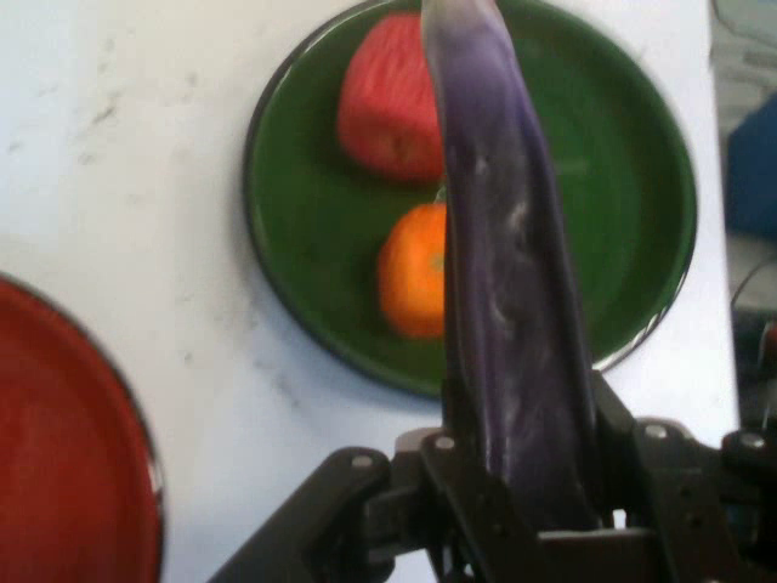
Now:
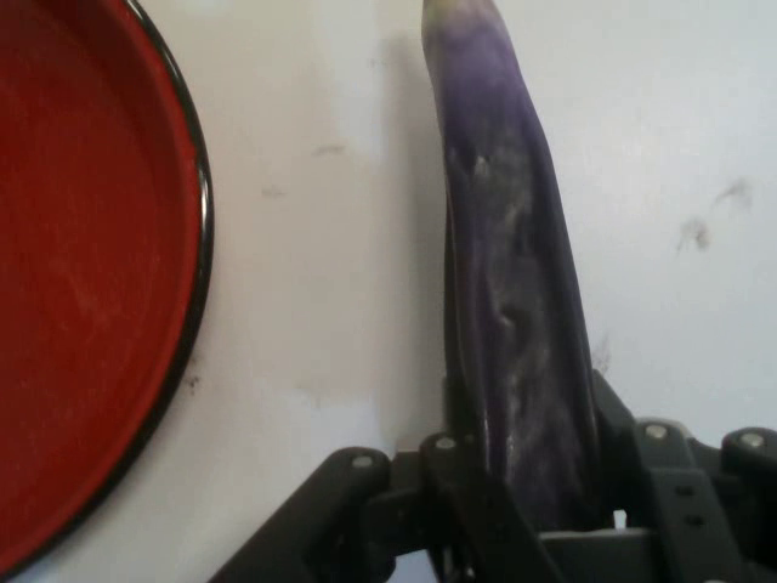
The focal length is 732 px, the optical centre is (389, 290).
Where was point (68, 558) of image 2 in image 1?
out of view
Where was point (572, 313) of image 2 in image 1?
moved
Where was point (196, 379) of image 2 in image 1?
out of view
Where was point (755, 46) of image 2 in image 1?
out of view
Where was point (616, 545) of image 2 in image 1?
on the gripper
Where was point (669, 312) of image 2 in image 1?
out of view
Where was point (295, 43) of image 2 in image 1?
[260, 495]
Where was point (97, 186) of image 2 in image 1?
[70, 558]
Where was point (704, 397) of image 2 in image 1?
out of view
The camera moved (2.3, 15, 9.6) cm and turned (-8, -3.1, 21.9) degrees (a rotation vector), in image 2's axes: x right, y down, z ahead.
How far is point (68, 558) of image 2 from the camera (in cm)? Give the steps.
Same point in image 1: out of view, so can't triangulate
Depth by eye: about 24.5 cm
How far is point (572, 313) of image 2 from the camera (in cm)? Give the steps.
Same point in image 1: it moved, so can't triangulate
Depth by eye: about 16.6 cm
